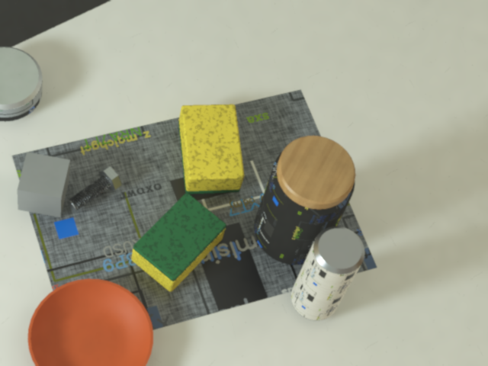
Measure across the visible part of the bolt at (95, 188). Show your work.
Physical span ≈ 6.4 cm
Edges: (68, 206), (117, 174)
Span in pixels = sqrt((117 - 68)^2 + (206 - 174)^2) = 59 px
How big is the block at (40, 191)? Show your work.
Physical span ≈ 6.6 cm
Edges: (37, 213), (48, 155)
Span in pixels = sqrt((48 - 37)^2 + (213 - 155)^2) = 59 px
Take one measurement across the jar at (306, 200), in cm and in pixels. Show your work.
Physical span ≈ 8.4 cm
Edges: (267, 185), (342, 215)
Span in pixels = sqrt((342 - 267)^2 + (215 - 185)^2) = 81 px
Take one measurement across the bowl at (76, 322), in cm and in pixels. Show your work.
Physical span ≈ 12.5 cm
Edges: (30, 322), (150, 322)
Span in pixels = 150 - 30 = 120 px
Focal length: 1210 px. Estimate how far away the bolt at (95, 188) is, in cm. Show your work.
Depth = focal length * physical span / span in pixels = 1210 * 6.4 / 59 = 131.3 cm
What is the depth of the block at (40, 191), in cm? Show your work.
Depth = focal length * physical span / span in pixels = 1210 * 6.6 / 59 = 135.4 cm
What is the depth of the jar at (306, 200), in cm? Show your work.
Depth = focal length * physical span / span in pixels = 1210 * 8.4 / 81 = 125.5 cm
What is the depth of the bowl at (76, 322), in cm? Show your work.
Depth = focal length * physical span / span in pixels = 1210 * 12.5 / 120 = 126.0 cm
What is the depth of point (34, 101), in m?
1.381
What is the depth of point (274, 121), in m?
1.440
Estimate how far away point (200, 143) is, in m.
1.367
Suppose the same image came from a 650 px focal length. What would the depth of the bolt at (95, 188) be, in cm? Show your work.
Depth = focal length * physical span / span in pixels = 650 * 6.4 / 59 = 70.5 cm
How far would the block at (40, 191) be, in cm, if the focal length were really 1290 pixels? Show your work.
Depth = focal length * physical span / span in pixels = 1290 * 6.6 / 59 = 144.3 cm
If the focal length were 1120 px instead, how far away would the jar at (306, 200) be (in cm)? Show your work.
Depth = focal length * physical span / span in pixels = 1120 * 8.4 / 81 = 116.1 cm
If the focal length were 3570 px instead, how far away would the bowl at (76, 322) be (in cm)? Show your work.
Depth = focal length * physical span / span in pixels = 3570 * 12.5 / 120 = 371.9 cm
